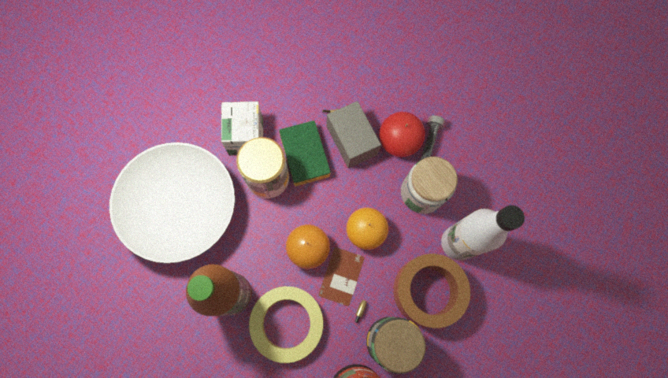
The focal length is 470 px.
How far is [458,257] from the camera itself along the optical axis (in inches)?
30.68

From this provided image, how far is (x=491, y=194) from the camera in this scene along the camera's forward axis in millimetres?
833

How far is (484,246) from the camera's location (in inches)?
26.05

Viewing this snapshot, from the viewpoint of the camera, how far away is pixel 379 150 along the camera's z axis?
81.6 centimetres

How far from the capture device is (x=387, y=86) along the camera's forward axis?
2.881 ft

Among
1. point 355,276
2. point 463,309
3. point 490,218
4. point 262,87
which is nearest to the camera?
point 490,218

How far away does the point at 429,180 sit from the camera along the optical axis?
732mm

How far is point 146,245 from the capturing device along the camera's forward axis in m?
0.760

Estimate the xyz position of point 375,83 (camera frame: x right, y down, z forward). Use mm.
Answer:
(77, -195, 879)

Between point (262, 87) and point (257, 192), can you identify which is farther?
point (262, 87)

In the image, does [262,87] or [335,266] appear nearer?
[335,266]

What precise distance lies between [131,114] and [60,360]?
42.0 centimetres

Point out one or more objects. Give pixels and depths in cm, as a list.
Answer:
- bottle [480,231]: 64.7 cm
- card [341,276]: 78.8 cm

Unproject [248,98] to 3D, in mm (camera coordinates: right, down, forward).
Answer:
(-156, -164, 862)

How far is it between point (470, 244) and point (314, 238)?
234mm

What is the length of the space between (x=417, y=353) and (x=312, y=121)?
414 mm

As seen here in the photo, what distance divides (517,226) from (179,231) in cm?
52.9

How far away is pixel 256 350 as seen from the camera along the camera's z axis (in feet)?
2.478
